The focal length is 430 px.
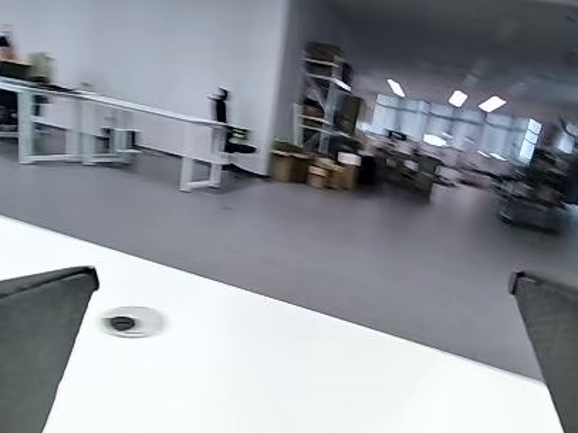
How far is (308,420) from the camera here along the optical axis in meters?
0.306

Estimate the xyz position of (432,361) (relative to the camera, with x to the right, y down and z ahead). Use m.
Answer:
(0.146, 0.148, 0.424)

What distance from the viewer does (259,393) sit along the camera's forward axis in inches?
12.85

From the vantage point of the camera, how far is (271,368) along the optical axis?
1.187 feet

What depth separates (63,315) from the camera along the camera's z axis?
8.4cm

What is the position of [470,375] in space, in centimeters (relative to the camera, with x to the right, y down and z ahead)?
(17.9, 15.7, 40.8)

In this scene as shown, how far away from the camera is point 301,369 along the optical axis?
36.9cm

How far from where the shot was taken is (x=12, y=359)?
6.8 cm

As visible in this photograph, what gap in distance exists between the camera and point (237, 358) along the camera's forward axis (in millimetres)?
371

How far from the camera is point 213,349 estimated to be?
0.377 meters

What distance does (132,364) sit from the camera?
33.7 centimetres

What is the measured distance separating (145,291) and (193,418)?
0.669ft

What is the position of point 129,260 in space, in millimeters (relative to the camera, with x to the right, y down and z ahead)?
(-197, 55, 541)
